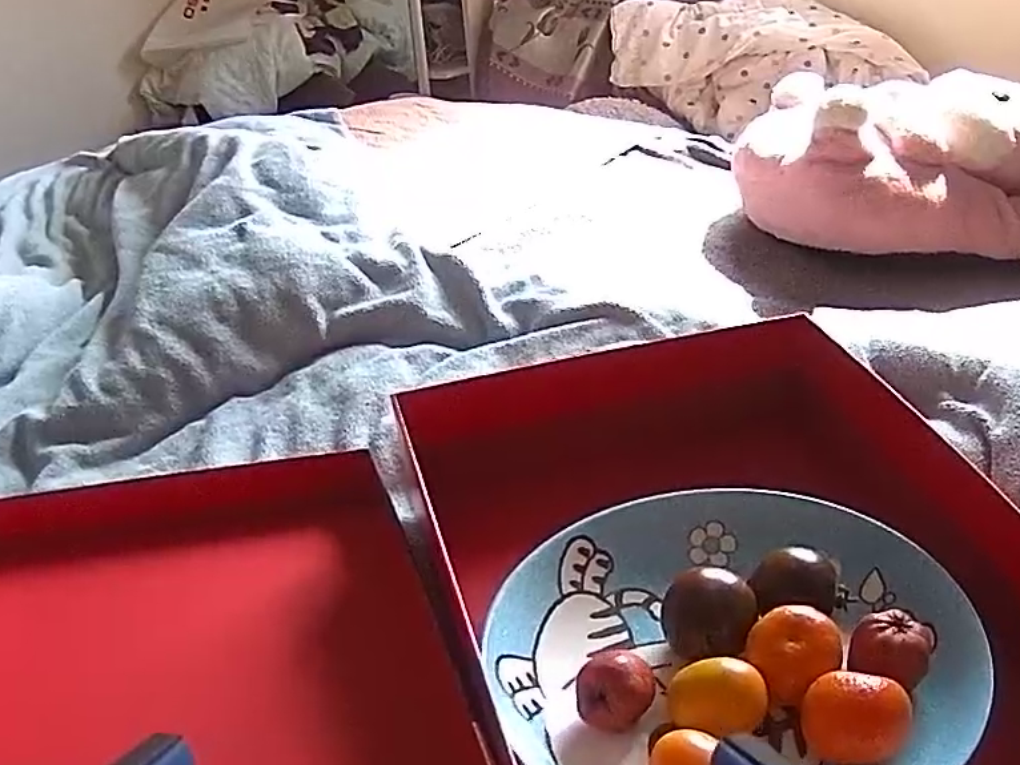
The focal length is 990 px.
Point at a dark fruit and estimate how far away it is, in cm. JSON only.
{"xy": [707, 611], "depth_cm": 38.3}
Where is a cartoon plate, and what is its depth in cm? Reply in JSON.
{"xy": [589, 587], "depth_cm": 43.0}
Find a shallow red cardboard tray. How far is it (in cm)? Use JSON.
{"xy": [515, 455], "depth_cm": 50.9}
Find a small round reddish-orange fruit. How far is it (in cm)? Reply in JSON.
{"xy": [855, 720], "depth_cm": 32.6}
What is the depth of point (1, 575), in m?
0.495
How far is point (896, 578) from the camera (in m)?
0.396
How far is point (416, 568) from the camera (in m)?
0.469
